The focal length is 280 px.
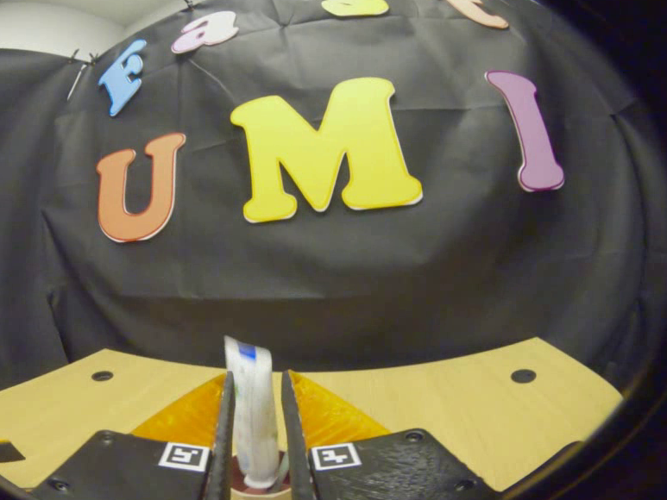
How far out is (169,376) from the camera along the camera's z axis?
475 millimetres

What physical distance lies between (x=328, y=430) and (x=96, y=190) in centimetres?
93.2

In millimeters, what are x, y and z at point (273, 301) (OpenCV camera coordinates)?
(-115, 116, 533)

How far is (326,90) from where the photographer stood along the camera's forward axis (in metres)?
0.511

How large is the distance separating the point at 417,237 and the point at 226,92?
1.893ft

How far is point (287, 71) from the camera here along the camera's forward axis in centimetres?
52.0

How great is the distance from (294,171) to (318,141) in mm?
85

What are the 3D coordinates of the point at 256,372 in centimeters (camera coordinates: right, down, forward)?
(-3.4, 6.9, 12.0)

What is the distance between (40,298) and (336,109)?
1.193m

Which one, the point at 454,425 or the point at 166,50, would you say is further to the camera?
the point at 166,50

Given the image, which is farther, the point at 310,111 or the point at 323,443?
the point at 310,111

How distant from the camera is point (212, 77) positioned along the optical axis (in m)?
0.548

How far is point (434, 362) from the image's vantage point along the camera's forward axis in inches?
20.91

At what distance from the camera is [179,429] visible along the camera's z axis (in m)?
0.066

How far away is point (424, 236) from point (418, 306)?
0.150 metres

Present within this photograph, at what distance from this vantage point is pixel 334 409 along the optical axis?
9.6 cm

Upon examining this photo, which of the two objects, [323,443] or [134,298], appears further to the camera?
[134,298]

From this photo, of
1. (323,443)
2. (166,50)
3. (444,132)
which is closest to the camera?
(323,443)

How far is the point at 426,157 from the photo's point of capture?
1.603ft

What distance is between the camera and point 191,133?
567 millimetres

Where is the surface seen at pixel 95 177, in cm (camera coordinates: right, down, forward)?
(-73.1, -27.3, 60.6)

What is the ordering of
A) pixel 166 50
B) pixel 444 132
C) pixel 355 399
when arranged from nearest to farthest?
1. pixel 355 399
2. pixel 444 132
3. pixel 166 50

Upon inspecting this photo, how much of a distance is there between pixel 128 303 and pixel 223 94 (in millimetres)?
674
